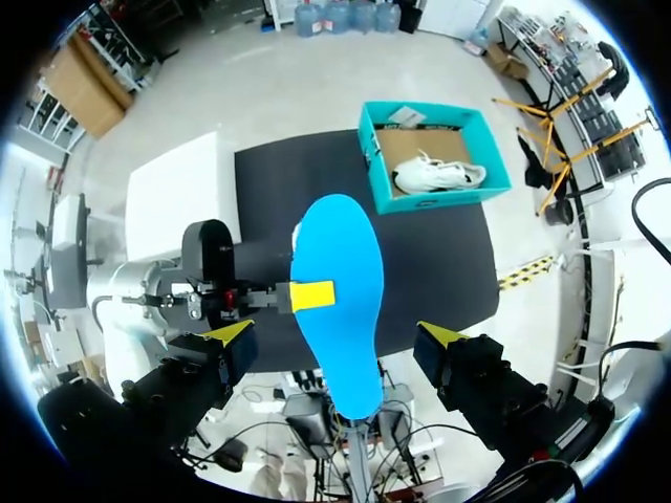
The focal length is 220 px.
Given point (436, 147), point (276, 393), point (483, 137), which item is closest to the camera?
point (483, 137)

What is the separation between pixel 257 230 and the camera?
2.019 ft

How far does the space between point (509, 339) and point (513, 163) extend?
159.0 centimetres

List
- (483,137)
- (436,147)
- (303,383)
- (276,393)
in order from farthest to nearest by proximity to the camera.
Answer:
1. (276,393)
2. (303,383)
3. (436,147)
4. (483,137)

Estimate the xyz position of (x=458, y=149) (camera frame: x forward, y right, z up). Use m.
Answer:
(0.646, 0.434, 0.344)

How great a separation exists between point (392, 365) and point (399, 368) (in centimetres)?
5.8

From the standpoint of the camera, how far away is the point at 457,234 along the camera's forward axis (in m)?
0.63

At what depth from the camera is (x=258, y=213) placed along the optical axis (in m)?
0.62

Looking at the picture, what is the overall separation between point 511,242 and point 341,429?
1.85 m

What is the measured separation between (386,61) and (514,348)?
2913mm

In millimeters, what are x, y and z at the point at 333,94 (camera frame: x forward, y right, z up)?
(1483, -16, 1216)

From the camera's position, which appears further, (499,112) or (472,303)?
(499,112)

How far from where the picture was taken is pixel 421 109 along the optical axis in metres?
0.53

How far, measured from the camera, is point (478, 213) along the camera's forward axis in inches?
25.00

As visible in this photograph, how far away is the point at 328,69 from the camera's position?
151.1cm

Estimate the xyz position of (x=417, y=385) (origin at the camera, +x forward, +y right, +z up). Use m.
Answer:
(1.276, 0.581, -0.983)

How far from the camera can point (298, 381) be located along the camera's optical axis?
3.752 ft

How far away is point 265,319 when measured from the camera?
23.39 inches

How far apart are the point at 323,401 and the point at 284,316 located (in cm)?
92.1

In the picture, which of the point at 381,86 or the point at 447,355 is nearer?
the point at 447,355

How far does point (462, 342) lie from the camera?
0.08 m

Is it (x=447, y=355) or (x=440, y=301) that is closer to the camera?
(x=447, y=355)

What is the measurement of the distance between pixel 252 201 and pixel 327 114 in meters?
1.22
